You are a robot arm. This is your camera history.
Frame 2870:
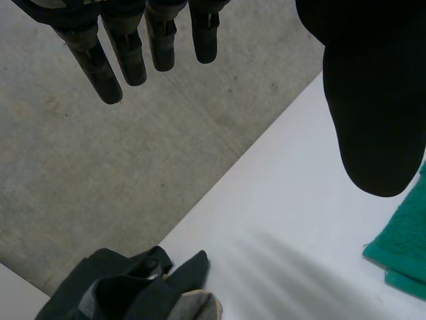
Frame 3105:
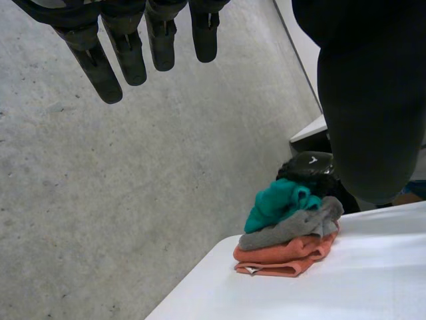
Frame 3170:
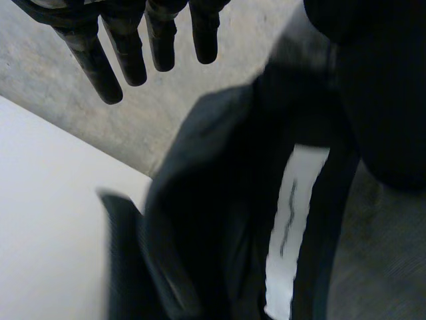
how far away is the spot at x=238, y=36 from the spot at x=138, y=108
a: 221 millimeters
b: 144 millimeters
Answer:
a
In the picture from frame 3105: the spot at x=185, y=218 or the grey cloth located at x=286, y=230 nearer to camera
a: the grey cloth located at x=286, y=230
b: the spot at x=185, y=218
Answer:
a
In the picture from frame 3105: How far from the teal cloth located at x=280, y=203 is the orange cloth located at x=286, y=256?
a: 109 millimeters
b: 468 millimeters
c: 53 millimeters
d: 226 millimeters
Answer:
a
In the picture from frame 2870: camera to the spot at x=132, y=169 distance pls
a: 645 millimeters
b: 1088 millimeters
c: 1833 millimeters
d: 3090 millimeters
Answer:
a
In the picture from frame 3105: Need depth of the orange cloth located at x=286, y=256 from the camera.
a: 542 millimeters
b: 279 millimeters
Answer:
a
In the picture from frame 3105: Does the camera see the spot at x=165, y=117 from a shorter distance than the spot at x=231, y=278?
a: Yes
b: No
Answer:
b
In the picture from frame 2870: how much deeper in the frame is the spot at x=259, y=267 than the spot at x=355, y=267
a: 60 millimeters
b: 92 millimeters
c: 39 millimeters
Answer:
b
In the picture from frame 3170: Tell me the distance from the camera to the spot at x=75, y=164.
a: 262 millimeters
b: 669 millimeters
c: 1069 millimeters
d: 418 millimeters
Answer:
d
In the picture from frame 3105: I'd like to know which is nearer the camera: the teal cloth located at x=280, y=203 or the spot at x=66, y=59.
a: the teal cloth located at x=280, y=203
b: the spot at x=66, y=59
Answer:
a
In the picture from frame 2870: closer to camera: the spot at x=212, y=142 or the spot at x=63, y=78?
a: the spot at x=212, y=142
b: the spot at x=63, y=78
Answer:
b
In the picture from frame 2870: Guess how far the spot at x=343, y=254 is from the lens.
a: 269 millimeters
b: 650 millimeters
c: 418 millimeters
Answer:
a
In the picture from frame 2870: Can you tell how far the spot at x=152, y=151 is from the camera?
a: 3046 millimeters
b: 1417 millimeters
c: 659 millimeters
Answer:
c
